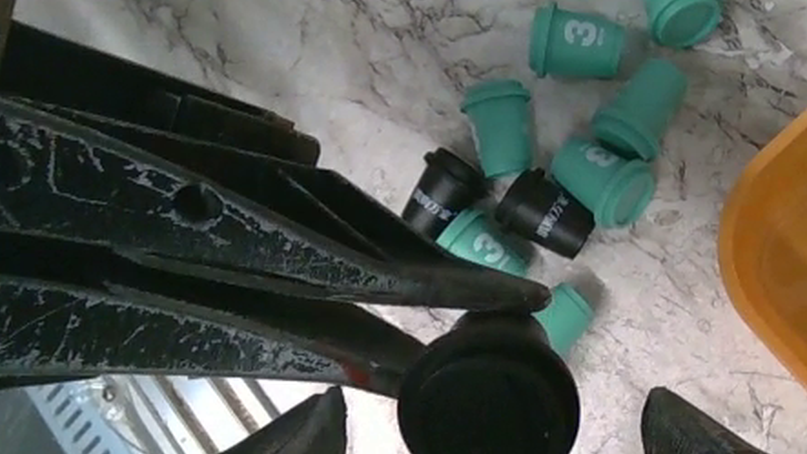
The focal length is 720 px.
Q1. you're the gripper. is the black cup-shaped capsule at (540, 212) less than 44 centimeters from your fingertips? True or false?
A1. True

